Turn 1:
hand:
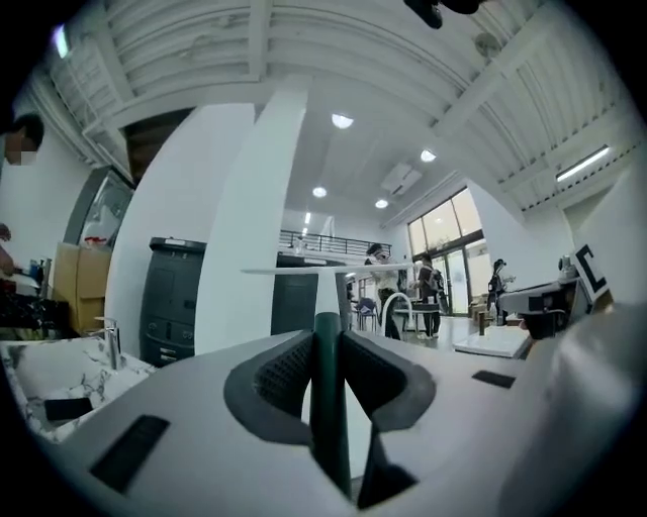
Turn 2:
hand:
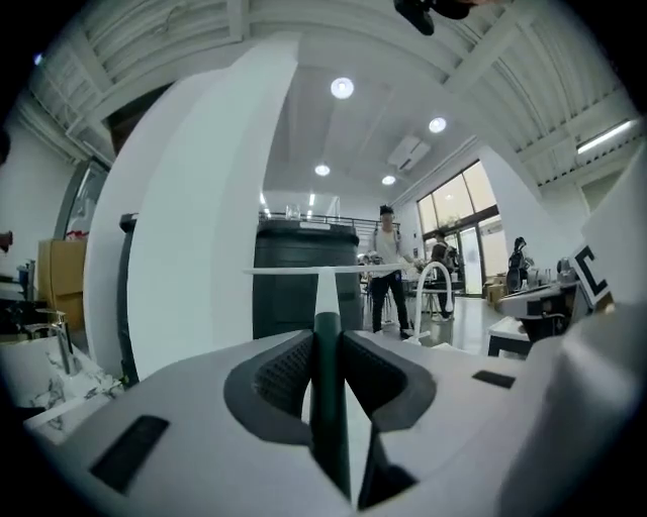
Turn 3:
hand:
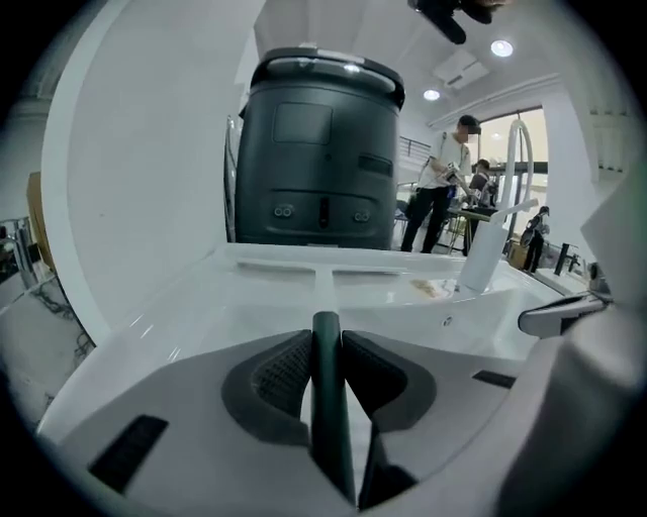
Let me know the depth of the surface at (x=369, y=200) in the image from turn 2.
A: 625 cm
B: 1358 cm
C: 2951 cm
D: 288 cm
A
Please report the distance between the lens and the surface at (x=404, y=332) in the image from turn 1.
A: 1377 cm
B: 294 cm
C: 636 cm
B
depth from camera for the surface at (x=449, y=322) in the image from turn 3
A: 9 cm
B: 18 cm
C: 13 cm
B
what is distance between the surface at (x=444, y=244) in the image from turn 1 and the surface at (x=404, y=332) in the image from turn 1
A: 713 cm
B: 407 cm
B
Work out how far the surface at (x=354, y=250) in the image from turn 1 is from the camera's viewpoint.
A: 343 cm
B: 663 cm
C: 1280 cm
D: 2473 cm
B
